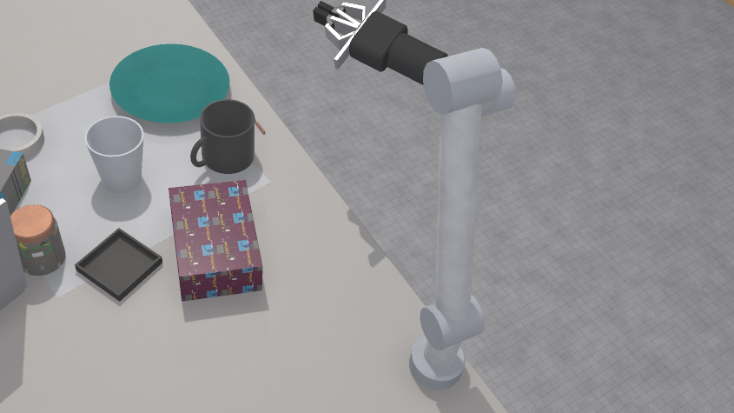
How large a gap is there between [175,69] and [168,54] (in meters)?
0.034

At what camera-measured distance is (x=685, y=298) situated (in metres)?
2.138

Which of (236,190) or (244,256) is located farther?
(236,190)

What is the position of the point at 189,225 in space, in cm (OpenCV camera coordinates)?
(-26.6, 2.9, 121.2)

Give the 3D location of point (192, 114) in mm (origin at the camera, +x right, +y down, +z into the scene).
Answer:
(-309, -163, 1431)

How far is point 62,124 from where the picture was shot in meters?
1.398

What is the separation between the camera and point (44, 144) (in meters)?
1.365

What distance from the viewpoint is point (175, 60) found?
1523mm

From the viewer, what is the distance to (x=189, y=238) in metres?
1.197

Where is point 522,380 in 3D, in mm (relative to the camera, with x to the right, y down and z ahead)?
(369, 412, 1925)

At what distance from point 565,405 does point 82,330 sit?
1.180 metres

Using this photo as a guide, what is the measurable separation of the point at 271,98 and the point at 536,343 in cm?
106.4

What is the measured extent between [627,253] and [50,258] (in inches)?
61.63

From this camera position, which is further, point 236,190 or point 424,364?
point 236,190

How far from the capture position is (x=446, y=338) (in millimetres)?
1050

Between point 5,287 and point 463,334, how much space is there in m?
0.637

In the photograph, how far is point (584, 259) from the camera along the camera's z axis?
2.183 meters

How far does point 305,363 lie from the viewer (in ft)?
3.806

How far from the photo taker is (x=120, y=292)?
1.180 metres

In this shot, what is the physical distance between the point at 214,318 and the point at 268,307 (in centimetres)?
8.1
